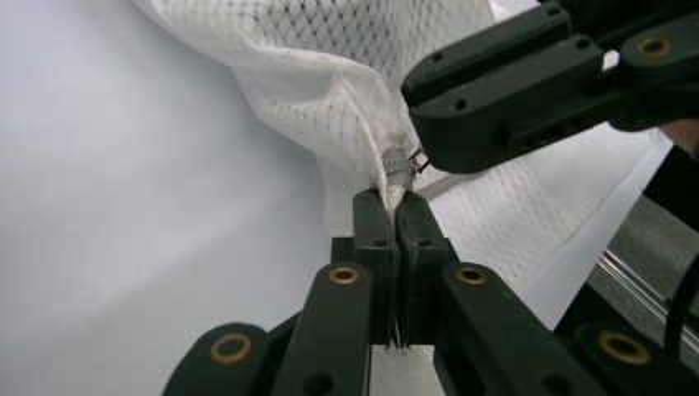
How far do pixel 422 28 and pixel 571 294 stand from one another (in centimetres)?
15.0

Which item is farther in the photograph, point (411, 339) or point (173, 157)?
point (173, 157)

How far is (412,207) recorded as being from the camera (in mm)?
94

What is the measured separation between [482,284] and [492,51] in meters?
0.051

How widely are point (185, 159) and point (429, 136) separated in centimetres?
12.3

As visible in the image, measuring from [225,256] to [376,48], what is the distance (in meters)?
0.117

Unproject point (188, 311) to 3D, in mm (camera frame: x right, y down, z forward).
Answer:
(-58, 40, 128)

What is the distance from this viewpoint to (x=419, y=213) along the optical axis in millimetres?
90

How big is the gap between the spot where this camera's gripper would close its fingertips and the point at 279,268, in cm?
5.5

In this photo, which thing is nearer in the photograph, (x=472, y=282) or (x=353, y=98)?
(x=472, y=282)

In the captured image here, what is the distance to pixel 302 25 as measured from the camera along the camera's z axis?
0.493 ft

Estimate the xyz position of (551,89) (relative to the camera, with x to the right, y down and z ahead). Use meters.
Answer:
(0.042, -0.022, 0.074)

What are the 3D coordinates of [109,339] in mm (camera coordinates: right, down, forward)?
(-79, 46, 116)

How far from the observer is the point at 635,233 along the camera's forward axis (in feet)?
4.056

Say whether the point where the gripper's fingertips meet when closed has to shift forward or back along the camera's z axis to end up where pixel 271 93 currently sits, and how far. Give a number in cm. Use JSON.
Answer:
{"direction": "forward", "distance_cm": 3.2}

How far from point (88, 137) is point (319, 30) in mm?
111

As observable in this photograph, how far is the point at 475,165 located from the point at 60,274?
14.0 centimetres

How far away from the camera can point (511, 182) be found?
0.212 m

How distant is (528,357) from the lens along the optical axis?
0.160 ft

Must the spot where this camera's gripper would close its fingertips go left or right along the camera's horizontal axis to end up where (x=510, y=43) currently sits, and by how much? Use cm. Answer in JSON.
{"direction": "right", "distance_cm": 2.7}

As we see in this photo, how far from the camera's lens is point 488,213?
19.4cm

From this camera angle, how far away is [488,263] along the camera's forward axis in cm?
17.6

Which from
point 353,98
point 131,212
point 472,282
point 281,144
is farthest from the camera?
point 281,144

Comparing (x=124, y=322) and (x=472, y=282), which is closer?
(x=472, y=282)

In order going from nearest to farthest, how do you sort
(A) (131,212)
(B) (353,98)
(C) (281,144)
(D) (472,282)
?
(D) (472,282) → (B) (353,98) → (A) (131,212) → (C) (281,144)

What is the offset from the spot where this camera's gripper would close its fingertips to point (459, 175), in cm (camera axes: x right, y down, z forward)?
(5.2, -2.0, 8.8)

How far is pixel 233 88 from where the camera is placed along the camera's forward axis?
0.643ft
